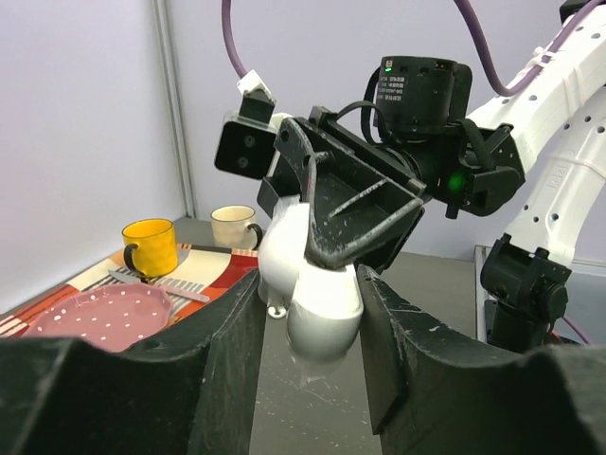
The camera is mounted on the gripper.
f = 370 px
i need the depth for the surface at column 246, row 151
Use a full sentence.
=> Measured from the camera, the surface at column 246, row 151 is 272 millimetres away.
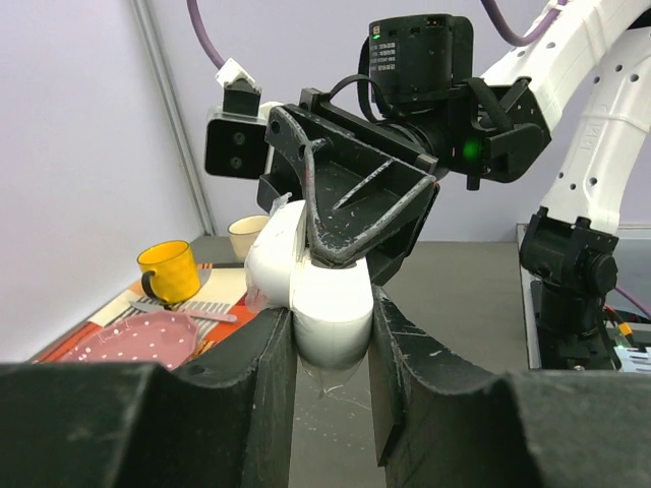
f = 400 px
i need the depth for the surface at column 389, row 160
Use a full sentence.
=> Measured from the camera, the surface at column 389, row 160 is 197 millimetres away.
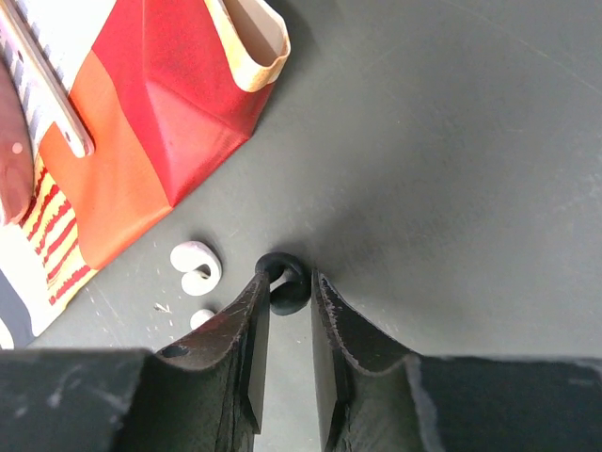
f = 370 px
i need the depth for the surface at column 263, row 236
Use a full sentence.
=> Measured from the camera, the surface at column 263, row 236 is 158 millimetres away.
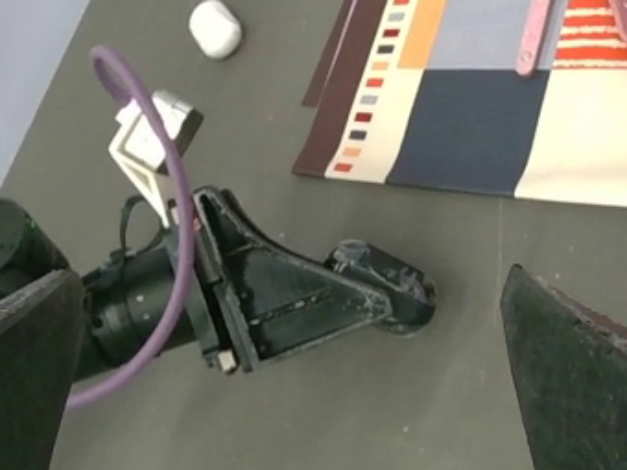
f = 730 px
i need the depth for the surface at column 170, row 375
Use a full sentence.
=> Measured from the camera, the surface at column 170, row 375 is 538 millimetres away.
